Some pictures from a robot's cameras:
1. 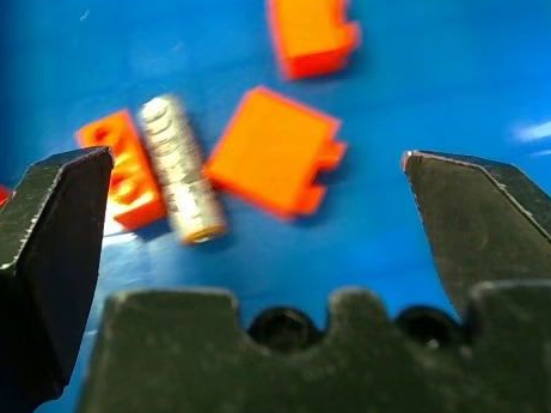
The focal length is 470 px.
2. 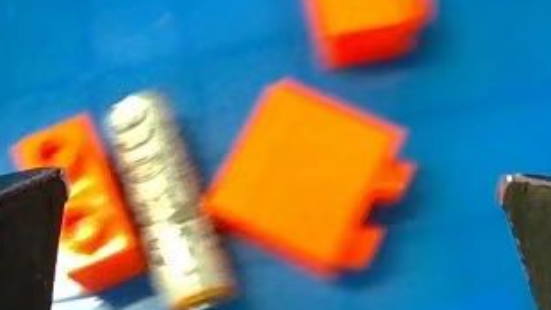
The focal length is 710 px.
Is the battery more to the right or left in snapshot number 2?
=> left
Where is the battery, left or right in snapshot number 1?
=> left
